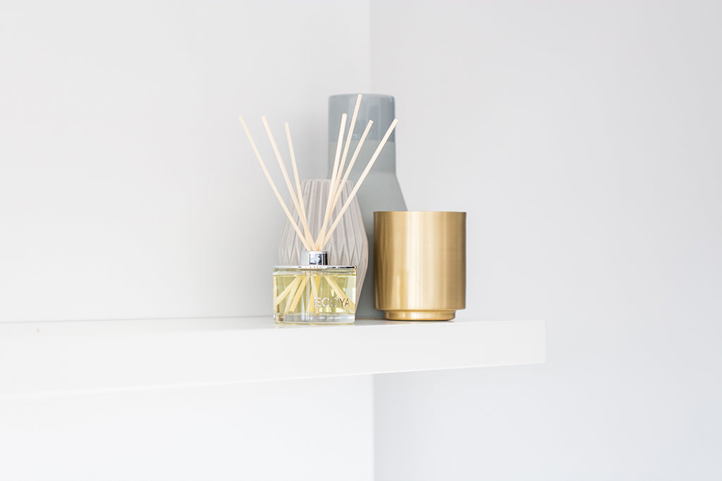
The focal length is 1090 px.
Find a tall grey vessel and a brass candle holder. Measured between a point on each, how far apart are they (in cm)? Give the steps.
Tall grey vessel: at (378, 175), depth ~ 126.1 cm
Brass candle holder: at (419, 265), depth ~ 117.6 cm
Offset across the image ~ 11.1 cm
Depth offset = 126.1 - 117.6 = 8.5 cm
Straight-line distance = sqrt(offset across the image**2 + depth offset**2) = sqrt(11.1**2 + 8.5**2) = 14.0 cm
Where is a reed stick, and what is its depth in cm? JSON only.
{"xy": [273, 185], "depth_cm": 114.2}
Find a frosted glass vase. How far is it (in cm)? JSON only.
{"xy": [338, 241], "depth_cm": 118.4}
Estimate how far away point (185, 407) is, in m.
1.227
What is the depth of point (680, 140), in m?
1.332
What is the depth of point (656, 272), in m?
1.348
